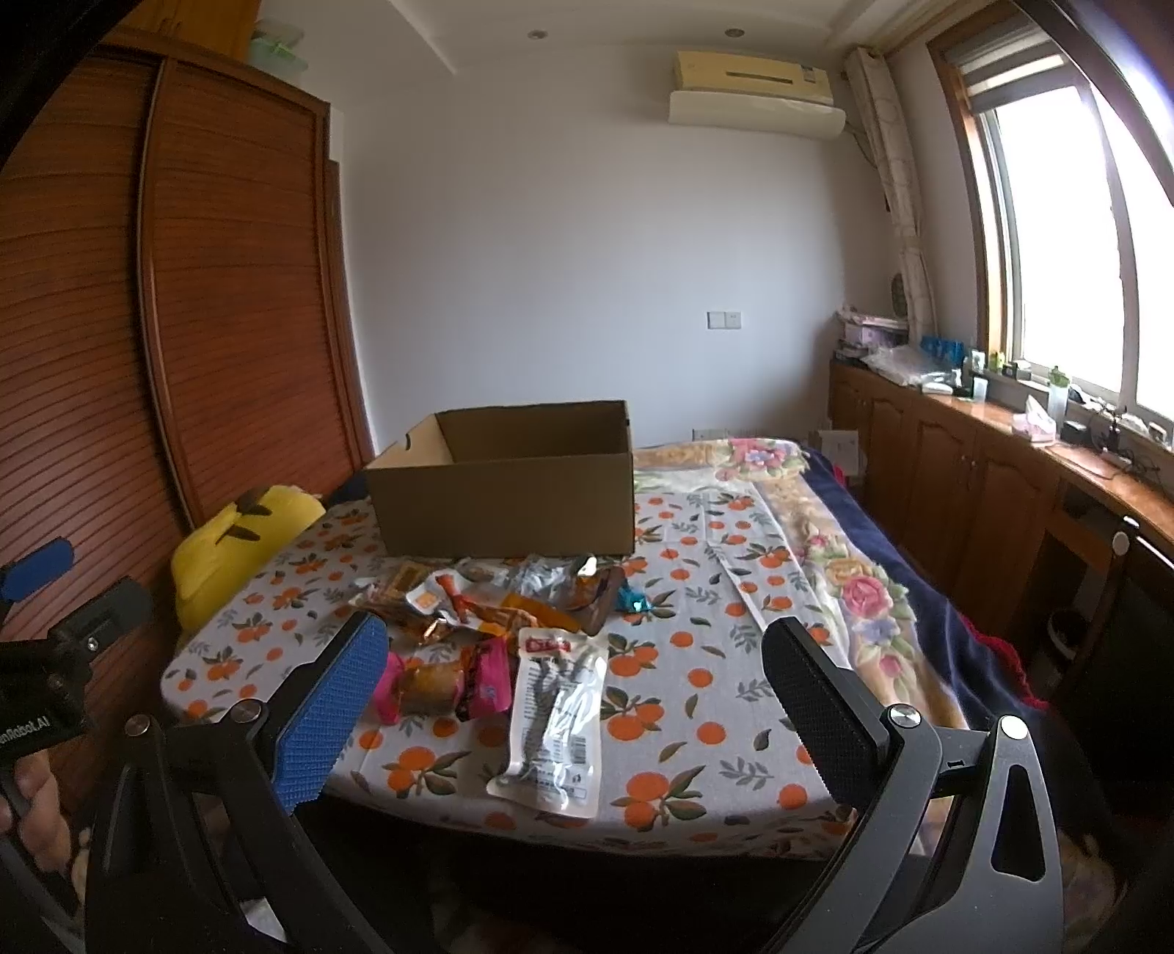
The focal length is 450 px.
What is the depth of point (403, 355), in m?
2.247
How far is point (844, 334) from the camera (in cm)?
194.0
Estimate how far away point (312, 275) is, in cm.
108.9
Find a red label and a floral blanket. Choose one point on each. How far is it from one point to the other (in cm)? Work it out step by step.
Red label: at (549, 645), depth ~ 35.6 cm
Floral blanket: at (851, 588), depth ~ 75.9 cm
Gap across the image ~ 57.2 cm
Depth gap = 75.9 - 35.6 = 40.3 cm
Straight-line distance = sqrt(gap across the image**2 + depth gap**2) = sqrt(57.2**2 + 40.3**2) = 70.0 cm
